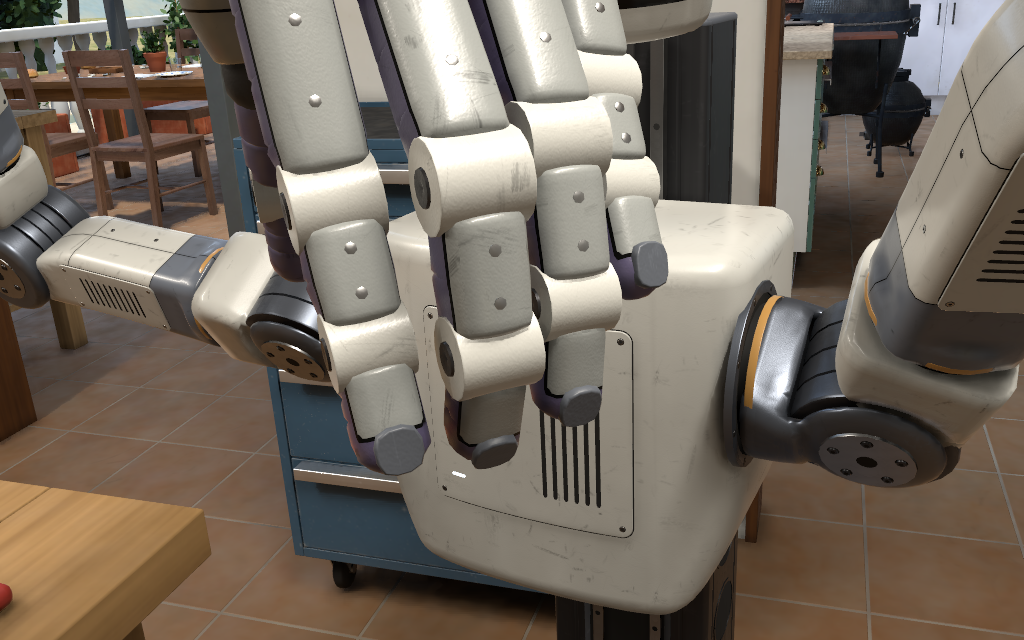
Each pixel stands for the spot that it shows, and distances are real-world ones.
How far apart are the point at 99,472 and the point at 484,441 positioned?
2.672 metres

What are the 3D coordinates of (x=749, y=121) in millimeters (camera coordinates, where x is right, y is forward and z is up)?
(453, 1803, 378)

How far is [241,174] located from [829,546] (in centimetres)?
145.2

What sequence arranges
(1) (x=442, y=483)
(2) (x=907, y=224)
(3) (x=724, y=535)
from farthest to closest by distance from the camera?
(1) (x=442, y=483) > (3) (x=724, y=535) > (2) (x=907, y=224)

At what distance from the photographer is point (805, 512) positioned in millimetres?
2206

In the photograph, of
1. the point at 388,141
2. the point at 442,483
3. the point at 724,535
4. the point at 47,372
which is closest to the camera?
the point at 724,535

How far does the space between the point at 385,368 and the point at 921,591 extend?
202.2 cm

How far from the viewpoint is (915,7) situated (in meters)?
5.212

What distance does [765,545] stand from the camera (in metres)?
2.090

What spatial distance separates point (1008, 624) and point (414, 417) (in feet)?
6.528

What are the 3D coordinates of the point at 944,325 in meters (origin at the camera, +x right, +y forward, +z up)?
(0.216, 0.473, -0.003)

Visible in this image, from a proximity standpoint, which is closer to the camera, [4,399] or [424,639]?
[424,639]

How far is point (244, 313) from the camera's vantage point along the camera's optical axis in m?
0.786

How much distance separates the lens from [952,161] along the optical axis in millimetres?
420

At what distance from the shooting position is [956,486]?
7.477 ft

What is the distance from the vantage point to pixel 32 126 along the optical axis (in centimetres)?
315.3

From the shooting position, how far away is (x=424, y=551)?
181.9 centimetres

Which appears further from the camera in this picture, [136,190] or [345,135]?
[136,190]

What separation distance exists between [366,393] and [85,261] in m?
0.781

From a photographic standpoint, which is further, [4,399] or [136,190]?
[136,190]

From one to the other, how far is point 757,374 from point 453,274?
48.2cm

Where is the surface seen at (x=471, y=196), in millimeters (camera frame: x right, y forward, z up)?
(-6, 144, 19)

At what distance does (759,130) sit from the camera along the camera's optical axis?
1.803 meters
